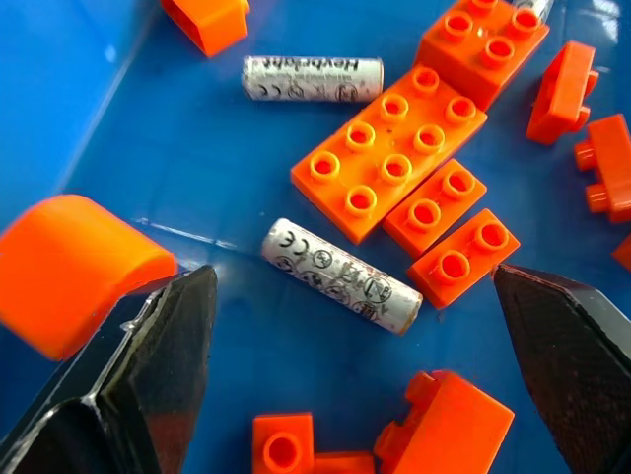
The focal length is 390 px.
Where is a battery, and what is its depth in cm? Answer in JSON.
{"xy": [342, 276], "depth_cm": 11.5}
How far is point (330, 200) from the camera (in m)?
0.12
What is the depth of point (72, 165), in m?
0.13
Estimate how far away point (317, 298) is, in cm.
12.3
